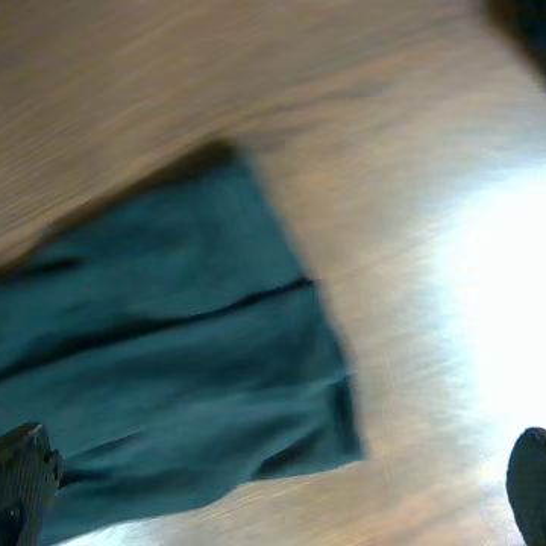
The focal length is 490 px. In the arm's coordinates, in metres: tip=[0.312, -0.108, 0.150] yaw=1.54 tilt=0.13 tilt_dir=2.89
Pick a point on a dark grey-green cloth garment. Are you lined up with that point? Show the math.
Dark grey-green cloth garment: at (152, 343)
Going straight down, the gripper lands at: (273, 249)
Gap right in the image ≈ -0.060 m
Gap up in the image ≈ -0.046 m
Image right, in the arm's axes = (cos(yaw), sin(yaw)) = (cos(1.54), sin(1.54)) = (0.031, 1.000)
Image up, in the arm's axes = (-sin(yaw), cos(yaw)) = (-1.000, 0.031)
Move = gap right × image right + gap up × image up = -0.060 × (0.031, 1.000) + (-0.046) × (-1.000, 0.031) = (0.044, -0.061) m
New position = tip + move = (0.312, -0.108) + (0.044, -0.061) = (0.356, -0.169) m
Distance to move = √(0.044² + (-0.061)²) = 0.075 m
Lined up (within 0.02 m)? 0.075 ≥ 0.02, so no
